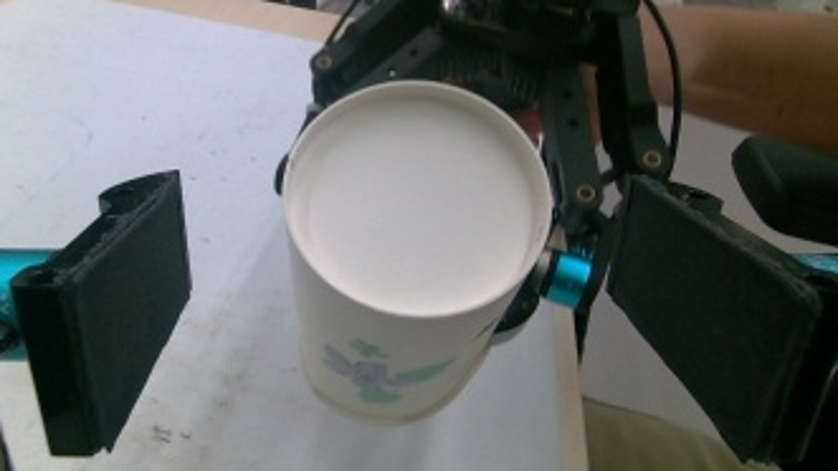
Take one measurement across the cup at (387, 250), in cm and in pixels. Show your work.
Physical size ≈ 4.8 cm
Opposite edges: (292, 250), (540, 250)
Size in pixels = 540 − 292 = 248 px
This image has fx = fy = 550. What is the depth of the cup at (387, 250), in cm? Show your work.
Distance = focal length × physical size / size in pixels = 550 × 4.8 / 248 = 10.6 cm
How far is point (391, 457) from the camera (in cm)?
22.6
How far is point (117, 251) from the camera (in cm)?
7.9
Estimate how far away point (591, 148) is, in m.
0.16
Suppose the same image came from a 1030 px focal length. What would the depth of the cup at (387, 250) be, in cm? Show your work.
Distance = focal length × physical size / size in pixels = 1030 × 4.8 / 248 = 19.9 cm
